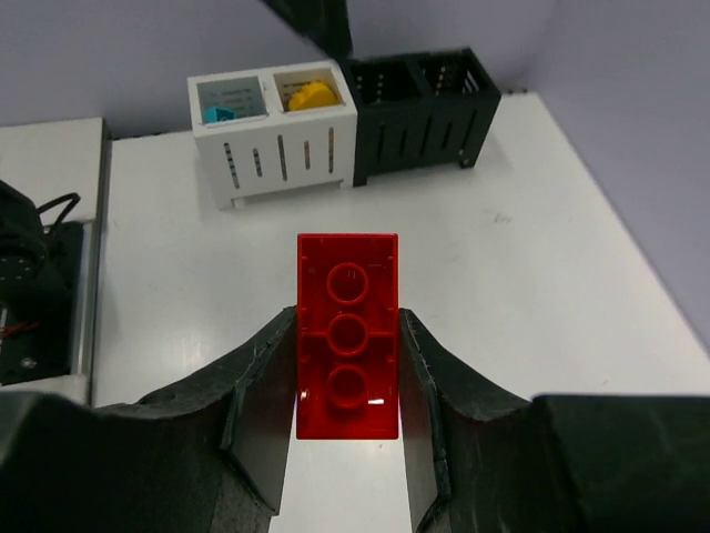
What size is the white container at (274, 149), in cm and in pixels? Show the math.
Actual size ≈ 18.6 cm
Opposite edges: (196, 144), (356, 124)
Size in the image = sqrt((356 - 196)^2 + (144 - 124)^2) = 161 px
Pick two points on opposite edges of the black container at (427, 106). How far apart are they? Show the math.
Actual size ≈ 14.6 cm
Opposite edges: (417, 54), (430, 164)
Size in the image = sqrt((430 - 417)^2 + (164 - 54)^2) = 111 px
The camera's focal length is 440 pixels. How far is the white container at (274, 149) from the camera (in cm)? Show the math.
Depth = focal length * actual size / size in the image = 440 * 18.6 / 161 = 50.8 cm
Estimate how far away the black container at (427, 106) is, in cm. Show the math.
Depth = focal length * actual size / size in the image = 440 * 14.6 / 111 = 57.9 cm
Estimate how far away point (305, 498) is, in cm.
41.8
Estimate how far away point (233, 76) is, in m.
0.54
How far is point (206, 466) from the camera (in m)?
0.06
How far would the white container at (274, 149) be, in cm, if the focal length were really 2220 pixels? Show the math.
Depth = focal length * actual size / size in the image = 2220 * 18.6 / 161 = 256.5 cm
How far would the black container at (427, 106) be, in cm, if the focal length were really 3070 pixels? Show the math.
Depth = focal length * actual size / size in the image = 3070 * 14.6 / 111 = 403.8 cm
